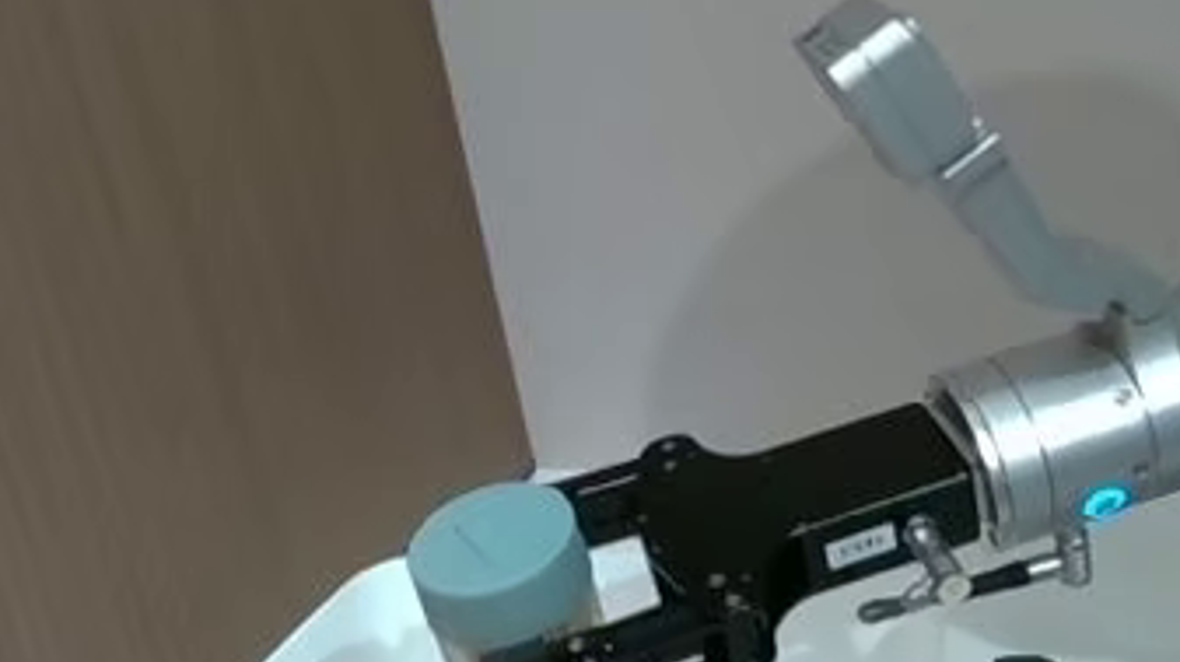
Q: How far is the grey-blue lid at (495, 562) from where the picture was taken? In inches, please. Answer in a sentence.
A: The camera is separated from the grey-blue lid at (495, 562) by 15.2 in.
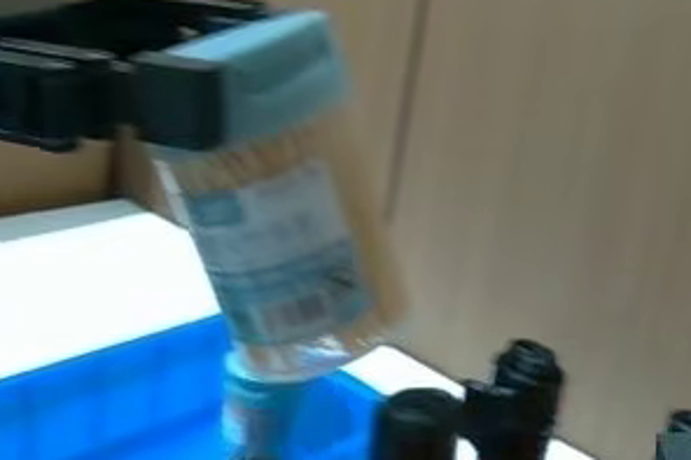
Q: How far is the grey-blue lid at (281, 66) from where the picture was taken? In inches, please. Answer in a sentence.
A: The camera is separated from the grey-blue lid at (281, 66) by 8.0 in.
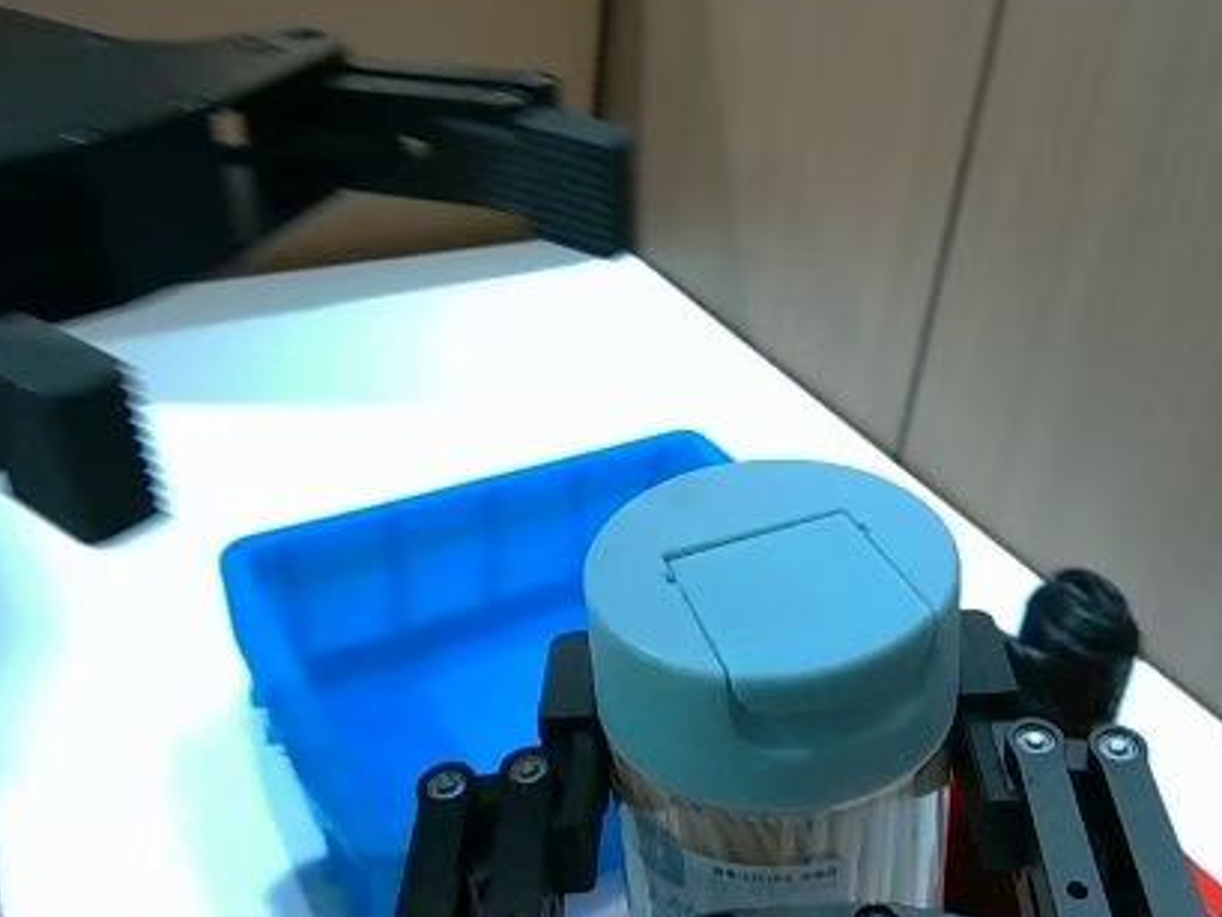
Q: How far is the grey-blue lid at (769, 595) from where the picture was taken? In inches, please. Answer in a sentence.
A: The camera is separated from the grey-blue lid at (769, 595) by 5.3 in.
